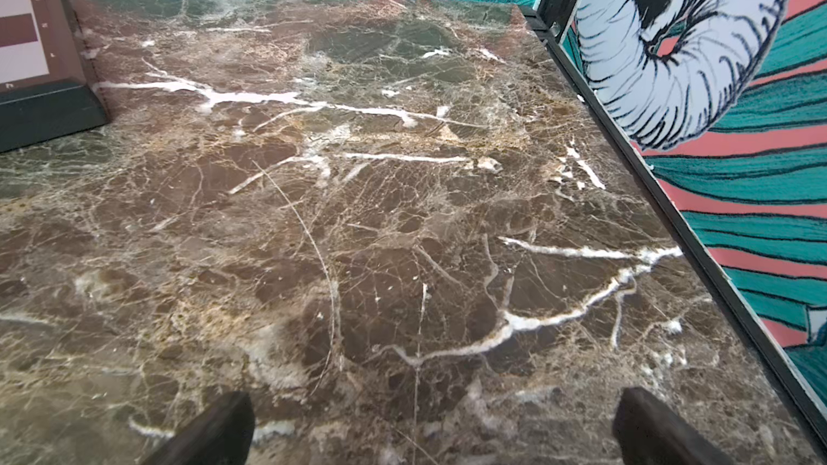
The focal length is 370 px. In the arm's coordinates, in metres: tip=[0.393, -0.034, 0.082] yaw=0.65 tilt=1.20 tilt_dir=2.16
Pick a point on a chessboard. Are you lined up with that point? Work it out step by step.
Chessboard: at (3, 93)
Spot straight below the gripper: (405, 456)
Offset right in the picture ~ -0.216 m
Offset up in the picture ~ 0.134 m
Picture right, in the arm's axes = (cos(yaw), sin(yaw)) = (cos(0.65), sin(0.65)) = (0.796, 0.605)
Picture up, in the arm's axes = (-sin(yaw), cos(yaw)) = (-0.605, 0.796)
Move = offset right * picture right + offset up * picture up = -0.216 * (0.796, 0.605) + 0.134 * (-0.605, 0.796) = (-0.253, -0.024) m
New position = tip + move = (0.393, -0.034) + (-0.253, -0.024) = (0.140, -0.058) m
Length of the move = sqrt((-0.253)**2 + (-0.024)**2) = 0.254 m
Lined up (within 0.02 m)? 0.254 >= 0.02, so no
